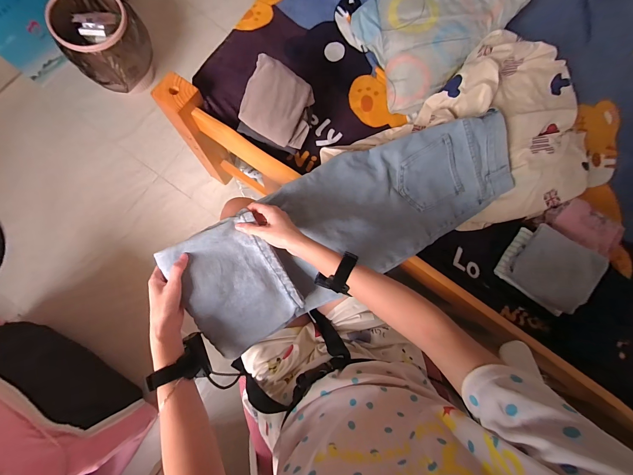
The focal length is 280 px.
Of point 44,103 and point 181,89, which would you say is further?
point 44,103

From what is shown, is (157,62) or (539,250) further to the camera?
(157,62)

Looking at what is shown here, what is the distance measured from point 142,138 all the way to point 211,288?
33.18 inches

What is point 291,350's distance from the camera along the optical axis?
1.674ft

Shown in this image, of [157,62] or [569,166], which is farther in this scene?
[157,62]

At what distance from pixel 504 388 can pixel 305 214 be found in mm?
381

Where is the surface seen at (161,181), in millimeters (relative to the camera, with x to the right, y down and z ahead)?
(-556, -199, 1014)

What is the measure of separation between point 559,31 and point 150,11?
5.304 ft

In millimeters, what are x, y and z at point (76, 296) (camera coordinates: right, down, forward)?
(-782, 193, 920)

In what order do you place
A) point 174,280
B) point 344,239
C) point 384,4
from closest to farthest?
point 174,280 < point 344,239 < point 384,4

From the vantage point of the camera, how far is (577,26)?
2.900ft

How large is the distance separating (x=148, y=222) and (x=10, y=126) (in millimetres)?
561

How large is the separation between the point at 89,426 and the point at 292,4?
1.097m

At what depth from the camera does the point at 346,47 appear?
730mm

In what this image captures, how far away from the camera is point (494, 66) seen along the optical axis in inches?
24.77

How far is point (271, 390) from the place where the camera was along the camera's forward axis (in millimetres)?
496

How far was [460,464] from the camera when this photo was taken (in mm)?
260

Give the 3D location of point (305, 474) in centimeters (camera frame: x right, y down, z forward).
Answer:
(-1.2, 24.7, 29.5)

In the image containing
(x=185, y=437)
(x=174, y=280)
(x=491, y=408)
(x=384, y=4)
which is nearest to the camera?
(x=491, y=408)

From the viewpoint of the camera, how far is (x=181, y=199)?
100.7 centimetres

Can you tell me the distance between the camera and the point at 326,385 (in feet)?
1.411

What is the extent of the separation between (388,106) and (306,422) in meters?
0.689

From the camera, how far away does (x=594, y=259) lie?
54.5 centimetres
